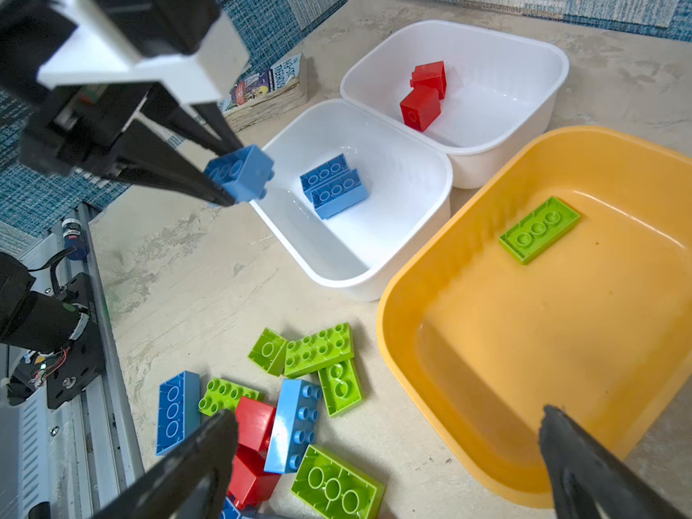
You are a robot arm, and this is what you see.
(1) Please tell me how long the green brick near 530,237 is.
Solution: 66 millimetres
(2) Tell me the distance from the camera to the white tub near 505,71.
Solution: 369 millimetres
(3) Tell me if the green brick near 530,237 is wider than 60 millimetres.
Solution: No
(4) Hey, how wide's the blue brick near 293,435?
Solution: 34 millimetres
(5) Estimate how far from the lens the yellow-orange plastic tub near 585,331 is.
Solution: 242 millimetres
